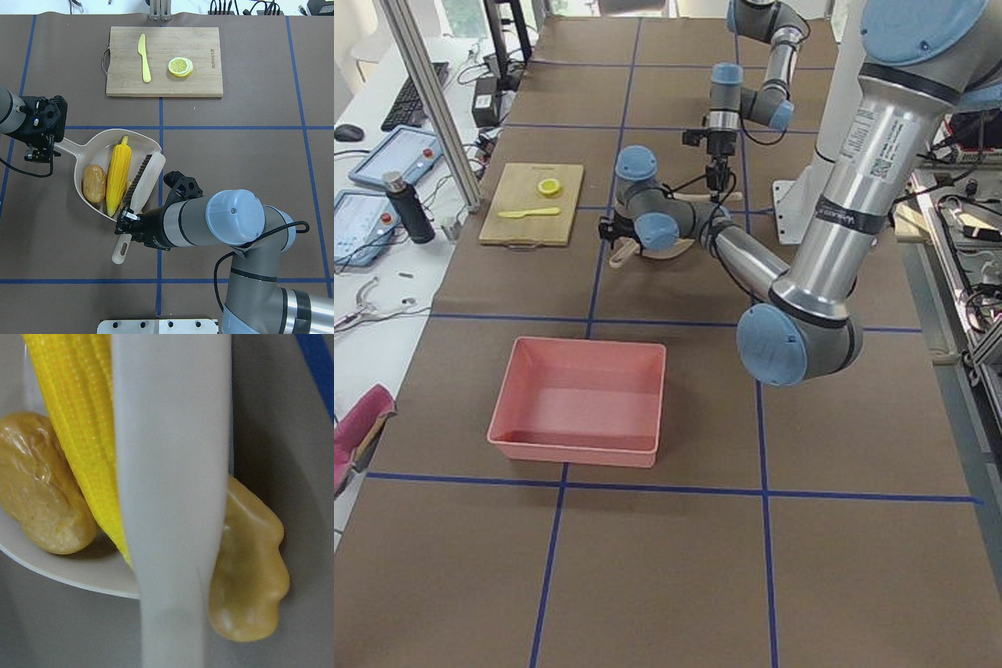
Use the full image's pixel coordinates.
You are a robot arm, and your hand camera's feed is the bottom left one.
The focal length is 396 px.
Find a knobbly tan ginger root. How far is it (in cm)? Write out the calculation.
Pixel: (250, 564)
Edge pixels: (240, 641), (264, 504)
Apparent span = √((264 - 240)² + (641 - 504)²) = 139 px
Physical span ≈ 6.8 cm
Depth = focal length × physical span / apparent span = 396 × 6.8 / 139 = 19.4 cm
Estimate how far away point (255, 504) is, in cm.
18.7
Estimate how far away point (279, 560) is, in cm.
18.8
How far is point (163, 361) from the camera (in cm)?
10.9
